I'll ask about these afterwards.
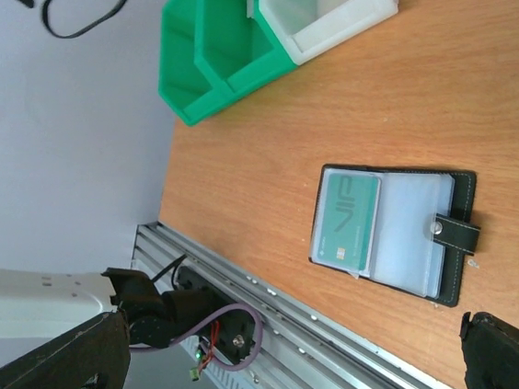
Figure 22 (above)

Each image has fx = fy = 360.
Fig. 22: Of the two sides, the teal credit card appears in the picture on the right.
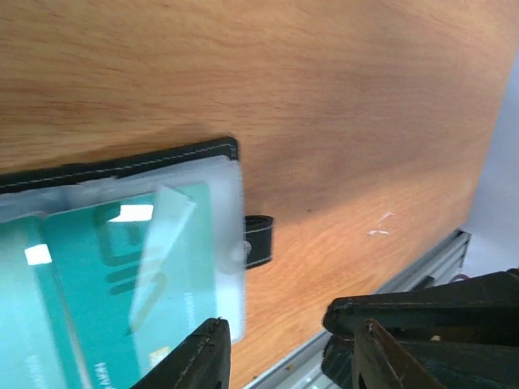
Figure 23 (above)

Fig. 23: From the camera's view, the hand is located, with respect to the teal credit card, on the right.
